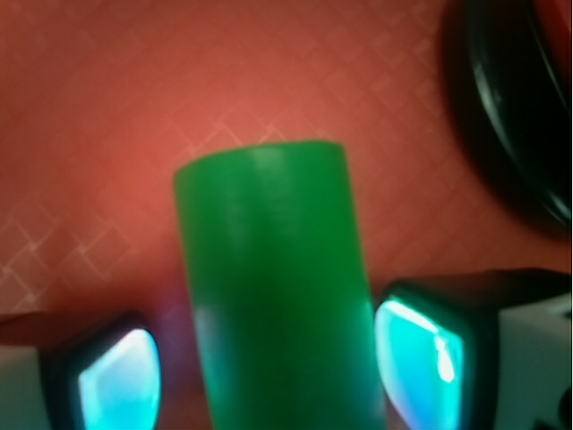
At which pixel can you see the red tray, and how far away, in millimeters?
(108, 108), 85 millimeters

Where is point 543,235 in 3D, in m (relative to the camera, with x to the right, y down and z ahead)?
(0.102, 0.006, 0.103)

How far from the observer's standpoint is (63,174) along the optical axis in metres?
0.08

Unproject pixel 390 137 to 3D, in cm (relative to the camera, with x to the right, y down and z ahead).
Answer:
(3.9, -2.7, 9.6)

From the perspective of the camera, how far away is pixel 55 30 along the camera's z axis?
0.272 ft

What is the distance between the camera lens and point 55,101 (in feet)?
0.27

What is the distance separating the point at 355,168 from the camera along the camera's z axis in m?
0.09

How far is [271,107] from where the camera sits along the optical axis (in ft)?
0.30

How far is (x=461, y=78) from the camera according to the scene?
99 millimetres

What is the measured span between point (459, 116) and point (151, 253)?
111 millimetres

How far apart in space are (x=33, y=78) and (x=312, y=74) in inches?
3.38

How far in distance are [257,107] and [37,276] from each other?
0.08 metres

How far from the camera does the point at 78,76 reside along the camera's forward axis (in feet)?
0.27

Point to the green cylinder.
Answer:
(274,288)

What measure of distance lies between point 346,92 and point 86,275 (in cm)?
9.8

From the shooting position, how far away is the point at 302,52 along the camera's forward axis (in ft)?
0.30
